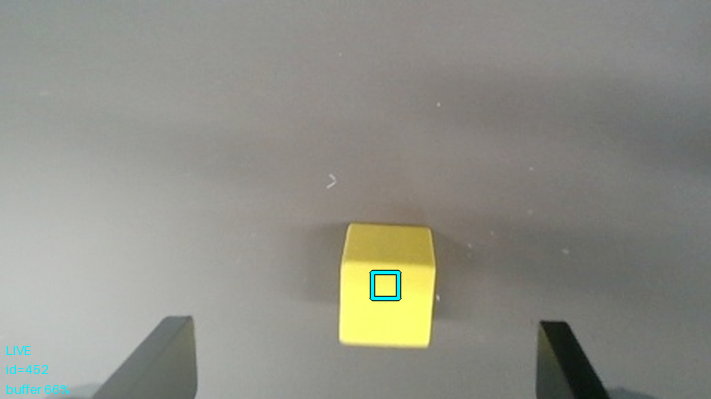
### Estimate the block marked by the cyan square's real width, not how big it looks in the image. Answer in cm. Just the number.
5.0

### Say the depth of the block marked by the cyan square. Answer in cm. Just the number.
30.9

